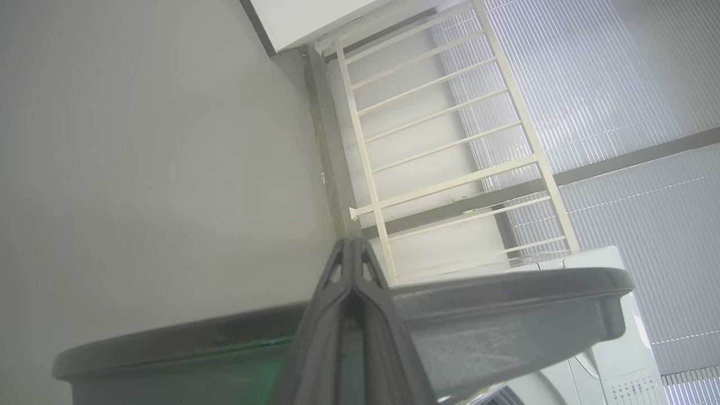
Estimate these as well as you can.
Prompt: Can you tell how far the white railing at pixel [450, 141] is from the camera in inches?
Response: About 45.1 inches.

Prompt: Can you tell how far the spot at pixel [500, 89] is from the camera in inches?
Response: About 43.8 inches.

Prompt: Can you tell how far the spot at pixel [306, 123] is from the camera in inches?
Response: About 49.5 inches.

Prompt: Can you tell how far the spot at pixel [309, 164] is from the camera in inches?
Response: About 45.8 inches.

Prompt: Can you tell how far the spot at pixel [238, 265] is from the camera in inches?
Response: About 27.0 inches.

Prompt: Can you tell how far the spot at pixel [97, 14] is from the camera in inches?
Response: About 20.9 inches.

